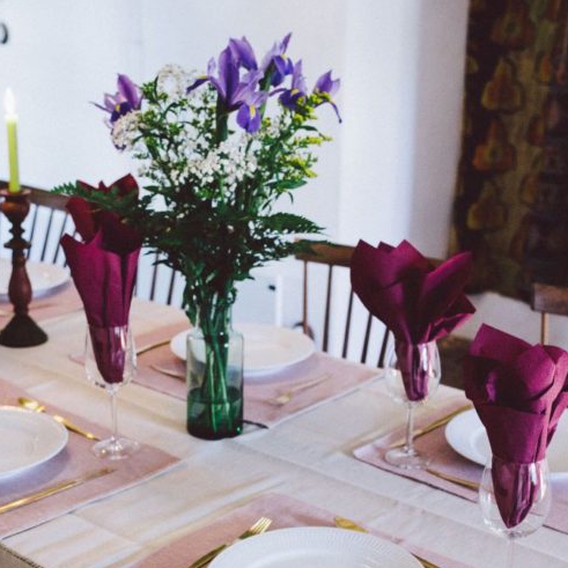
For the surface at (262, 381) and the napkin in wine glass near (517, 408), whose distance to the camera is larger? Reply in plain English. The surface at (262, 381), I'd say.
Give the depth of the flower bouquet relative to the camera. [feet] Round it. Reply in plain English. 7 ft.
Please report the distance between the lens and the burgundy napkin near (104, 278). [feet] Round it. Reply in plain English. Somewhere near 8 ft.
